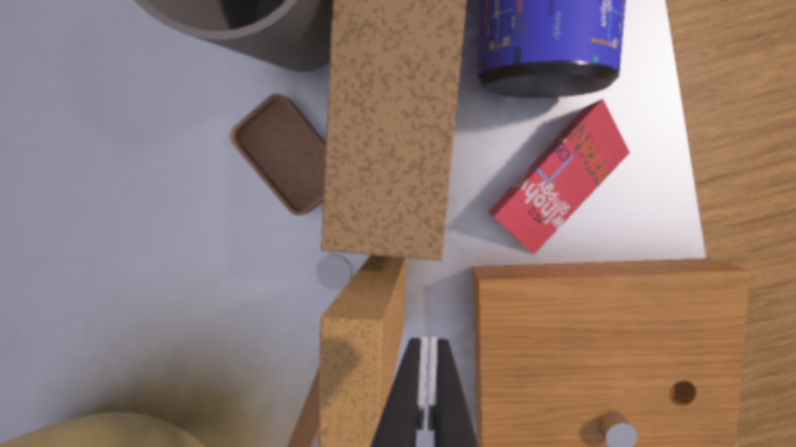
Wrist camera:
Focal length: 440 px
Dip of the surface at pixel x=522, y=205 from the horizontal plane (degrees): 38°
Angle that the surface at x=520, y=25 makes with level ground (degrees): 34°
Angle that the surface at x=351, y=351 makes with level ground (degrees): 0°
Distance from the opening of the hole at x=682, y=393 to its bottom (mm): 10 mm
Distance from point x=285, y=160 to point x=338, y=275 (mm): 81 mm
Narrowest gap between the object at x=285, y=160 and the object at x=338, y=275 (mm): 30 mm
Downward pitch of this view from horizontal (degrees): 82°
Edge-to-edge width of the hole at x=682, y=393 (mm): 16 mm
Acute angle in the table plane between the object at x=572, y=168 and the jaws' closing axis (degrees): 50°
